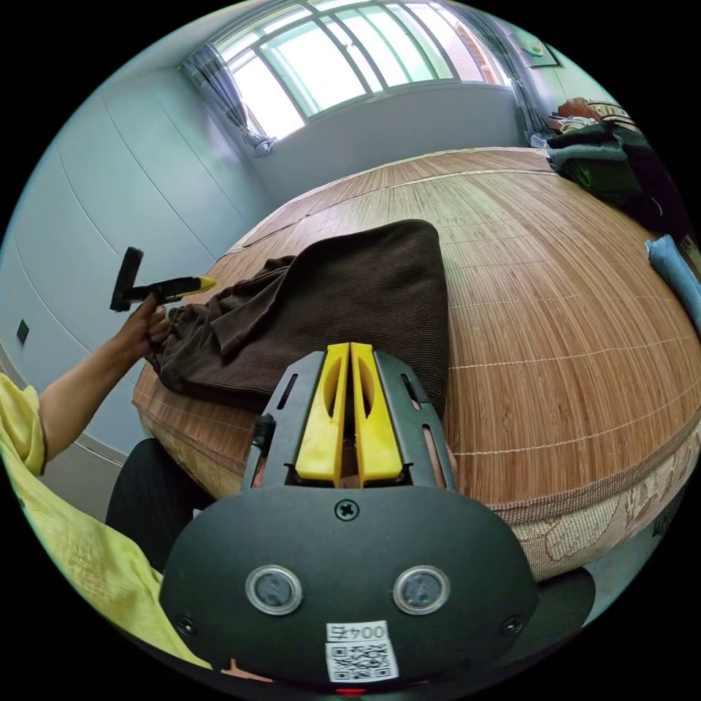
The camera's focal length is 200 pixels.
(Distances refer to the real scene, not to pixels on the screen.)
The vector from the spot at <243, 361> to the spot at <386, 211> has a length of 51.2 cm.
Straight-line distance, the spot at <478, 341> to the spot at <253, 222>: 253.6 cm.
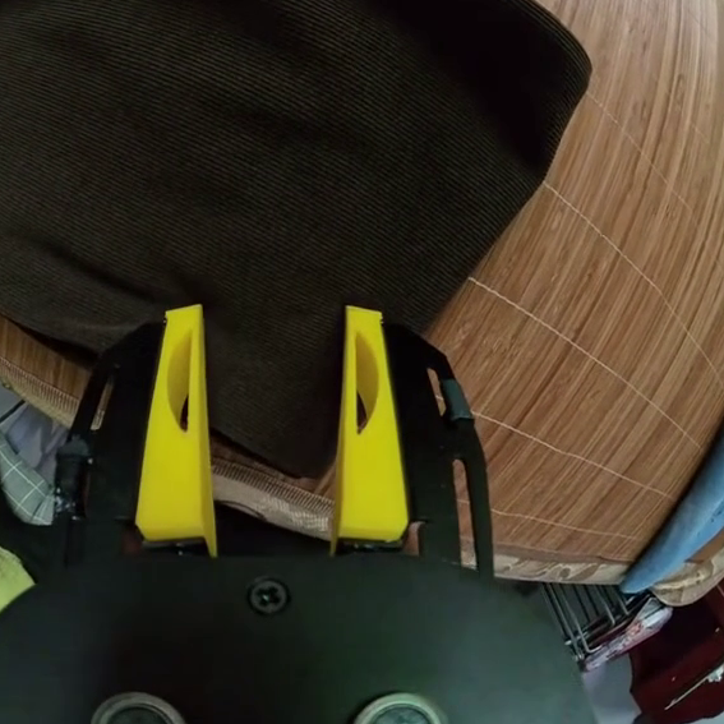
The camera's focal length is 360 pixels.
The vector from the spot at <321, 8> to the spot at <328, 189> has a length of 9.0 cm.
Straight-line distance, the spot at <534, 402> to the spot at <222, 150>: 28.3 cm.
